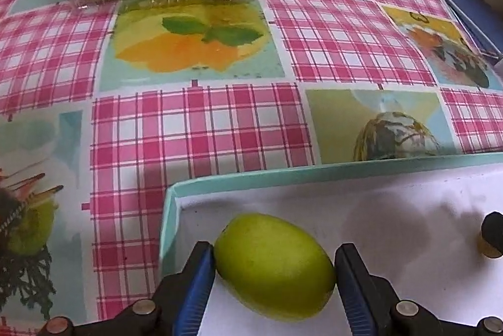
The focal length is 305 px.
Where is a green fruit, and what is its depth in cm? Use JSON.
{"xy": [273, 266], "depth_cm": 10.2}
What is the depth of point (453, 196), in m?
0.179
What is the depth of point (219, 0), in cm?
21.0
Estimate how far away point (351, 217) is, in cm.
15.8
